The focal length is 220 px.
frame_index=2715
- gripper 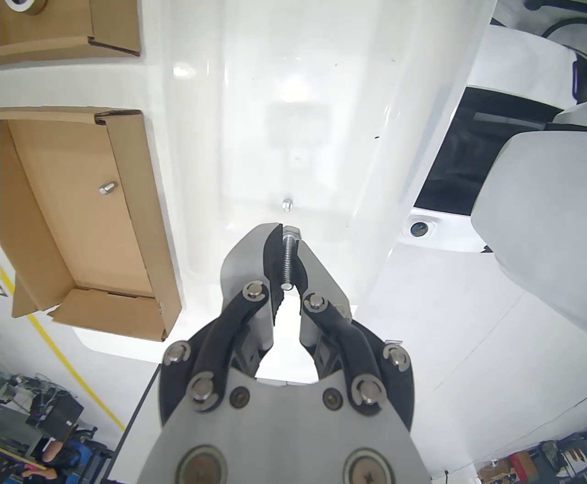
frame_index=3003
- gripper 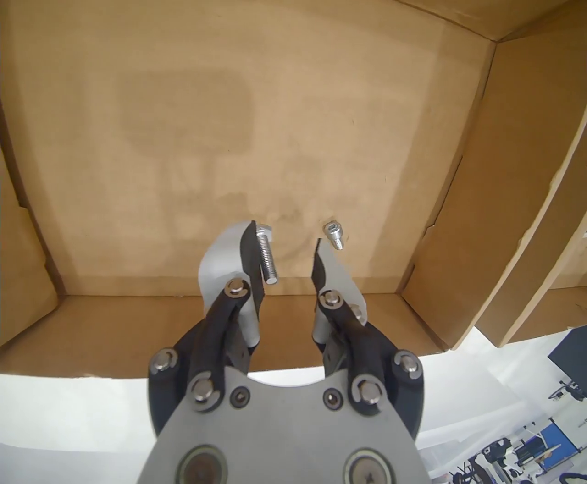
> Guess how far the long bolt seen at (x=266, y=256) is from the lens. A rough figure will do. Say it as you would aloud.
thirteen centimetres
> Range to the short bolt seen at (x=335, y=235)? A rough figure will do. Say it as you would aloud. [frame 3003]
sixteen centimetres
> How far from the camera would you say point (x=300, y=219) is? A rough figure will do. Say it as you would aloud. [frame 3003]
sixteen centimetres
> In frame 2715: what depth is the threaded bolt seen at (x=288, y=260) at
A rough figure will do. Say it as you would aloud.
thirteen centimetres
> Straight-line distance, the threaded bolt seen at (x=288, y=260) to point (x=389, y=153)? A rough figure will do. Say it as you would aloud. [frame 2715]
nineteen centimetres
